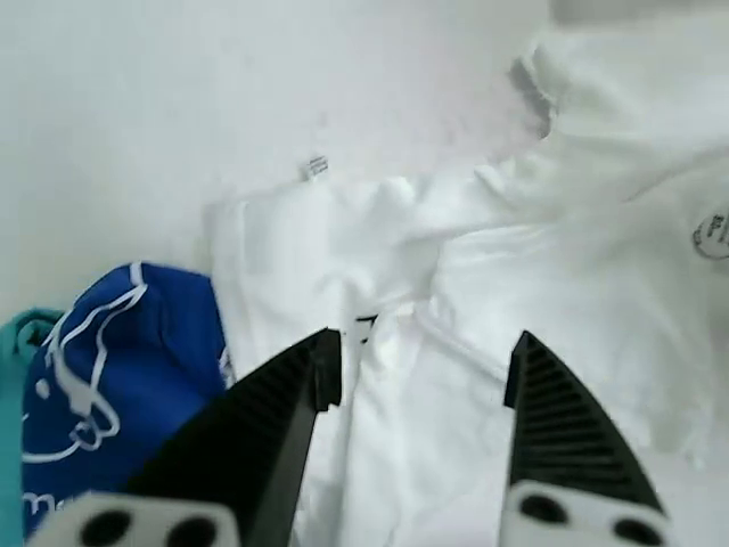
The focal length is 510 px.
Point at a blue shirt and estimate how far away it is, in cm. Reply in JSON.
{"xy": [125, 352], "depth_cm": 26.1}
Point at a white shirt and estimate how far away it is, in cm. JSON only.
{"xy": [547, 263], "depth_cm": 25.9}
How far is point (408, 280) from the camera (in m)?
0.27
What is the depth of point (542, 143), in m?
0.25
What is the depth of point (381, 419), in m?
0.28
